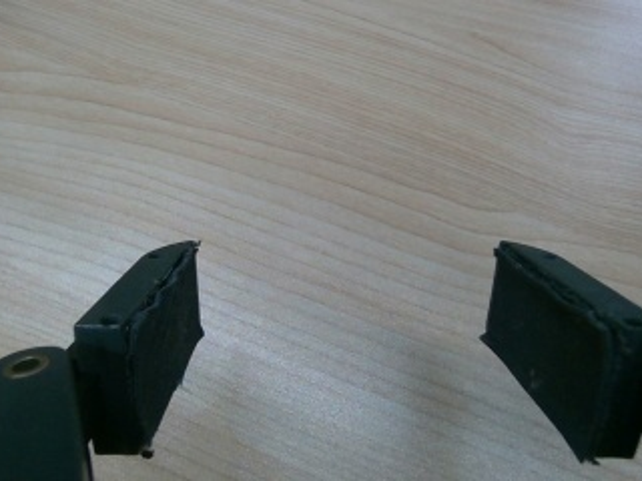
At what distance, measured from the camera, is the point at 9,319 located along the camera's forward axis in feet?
0.42

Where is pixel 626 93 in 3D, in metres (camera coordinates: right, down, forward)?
(0.130, -0.063, 0.188)

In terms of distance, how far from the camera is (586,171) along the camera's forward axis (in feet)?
0.54

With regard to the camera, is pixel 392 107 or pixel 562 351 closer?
pixel 562 351

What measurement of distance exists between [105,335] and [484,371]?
0.341 feet

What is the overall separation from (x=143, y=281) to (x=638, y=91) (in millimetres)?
213

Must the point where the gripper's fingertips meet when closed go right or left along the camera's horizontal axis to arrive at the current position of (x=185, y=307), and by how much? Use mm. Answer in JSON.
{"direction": "left", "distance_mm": 32}

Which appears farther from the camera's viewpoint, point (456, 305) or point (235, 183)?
point (235, 183)

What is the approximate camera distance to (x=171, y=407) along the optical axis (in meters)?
0.12

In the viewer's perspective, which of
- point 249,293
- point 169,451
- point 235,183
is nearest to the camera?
point 169,451

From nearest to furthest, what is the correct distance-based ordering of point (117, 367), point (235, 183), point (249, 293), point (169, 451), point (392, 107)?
point (117, 367) < point (169, 451) < point (249, 293) < point (235, 183) < point (392, 107)

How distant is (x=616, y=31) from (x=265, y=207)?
19.1 cm

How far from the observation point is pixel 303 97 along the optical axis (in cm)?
18.1

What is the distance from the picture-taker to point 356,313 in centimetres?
13.4

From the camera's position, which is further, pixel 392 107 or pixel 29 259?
pixel 392 107

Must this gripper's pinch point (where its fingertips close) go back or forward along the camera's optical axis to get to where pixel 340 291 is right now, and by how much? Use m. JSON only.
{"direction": "forward", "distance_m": 0.025}

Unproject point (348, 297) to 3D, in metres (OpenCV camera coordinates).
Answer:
(0.008, 0.018, 0.137)

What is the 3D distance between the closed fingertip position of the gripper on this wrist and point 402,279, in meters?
0.04

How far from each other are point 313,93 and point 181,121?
0.06 meters

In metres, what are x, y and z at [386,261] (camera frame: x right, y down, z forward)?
(0.021, 0.007, 0.143)

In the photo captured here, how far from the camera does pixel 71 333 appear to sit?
0.13 meters

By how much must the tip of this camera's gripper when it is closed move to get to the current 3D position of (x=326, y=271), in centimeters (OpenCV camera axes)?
(-0.3, 0.4, 2.8)

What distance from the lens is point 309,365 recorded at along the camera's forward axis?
0.412ft

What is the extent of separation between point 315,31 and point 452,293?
5.51 inches

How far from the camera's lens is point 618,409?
6.7 centimetres

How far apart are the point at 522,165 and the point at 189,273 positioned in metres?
0.13

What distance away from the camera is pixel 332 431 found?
117mm
